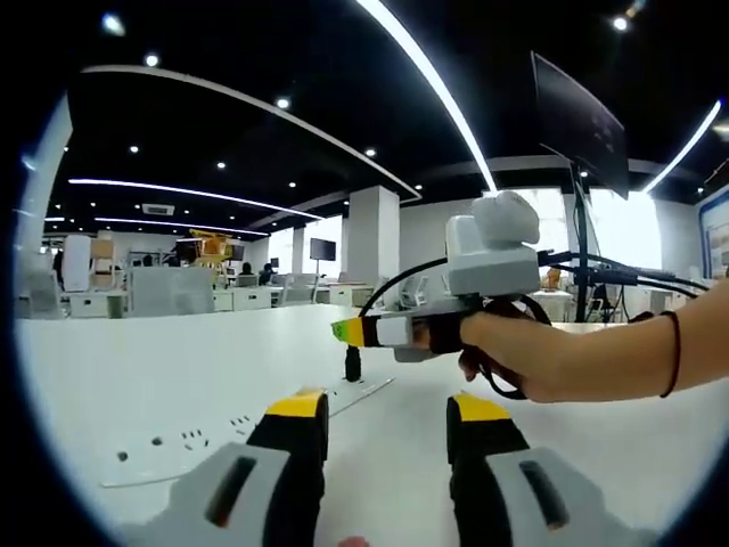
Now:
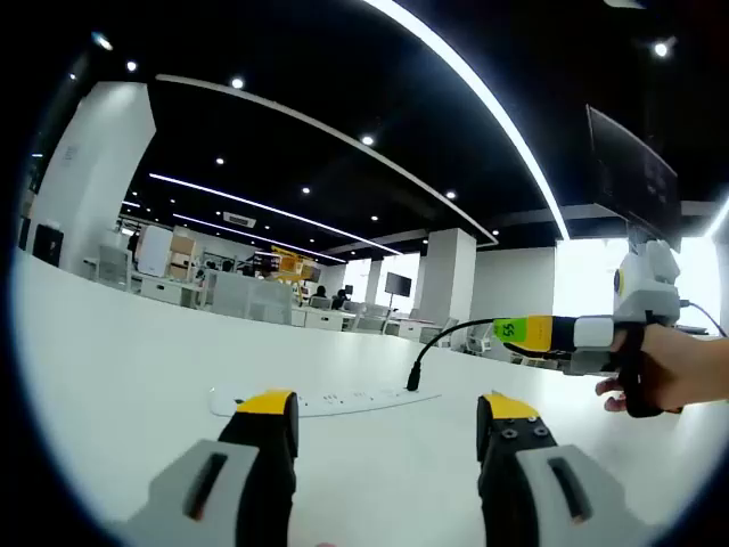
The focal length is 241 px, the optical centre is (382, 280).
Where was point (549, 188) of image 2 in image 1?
[475, 140]
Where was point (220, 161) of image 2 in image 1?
[134, 149]
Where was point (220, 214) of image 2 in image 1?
[139, 208]
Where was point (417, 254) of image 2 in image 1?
[339, 217]
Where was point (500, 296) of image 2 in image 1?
[429, 250]
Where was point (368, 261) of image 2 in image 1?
[290, 230]
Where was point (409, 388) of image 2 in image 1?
[350, 378]
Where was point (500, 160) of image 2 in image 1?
[423, 115]
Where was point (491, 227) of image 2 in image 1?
[414, 182]
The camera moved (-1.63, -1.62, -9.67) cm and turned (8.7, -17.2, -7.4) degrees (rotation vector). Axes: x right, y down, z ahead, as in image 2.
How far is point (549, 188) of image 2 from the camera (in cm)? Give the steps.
In image 1: (475, 140)
Lens distortion: too large to triangulate
Estimated depth ≈ 225.1 cm
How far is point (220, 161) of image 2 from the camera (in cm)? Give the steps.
In image 1: (134, 149)
Lens distortion: too large to triangulate
Estimated depth ≈ 303.8 cm
